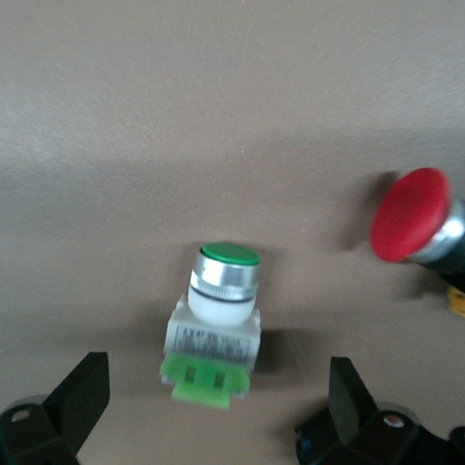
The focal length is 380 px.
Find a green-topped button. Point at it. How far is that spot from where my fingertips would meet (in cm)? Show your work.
Where the fingertips would meet: pixel (219, 378), depth ≈ 16.4 cm
Green-topped button: pixel (226, 252), depth ≈ 15.3 cm
Ahead = object depth - fingertip depth = 15.3 - 16.4 = -1.1 cm
Right of the fingertips ≈ 0.3 cm
Down from the fingertips ≈ -5.6 cm
Distance = √(ahead² + right² + down²) = √((-1.1)² + 0.3² + (-5.6)²) = 5.7 cm
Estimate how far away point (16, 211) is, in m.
0.164
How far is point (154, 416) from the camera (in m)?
0.185
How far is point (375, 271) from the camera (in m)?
0.165
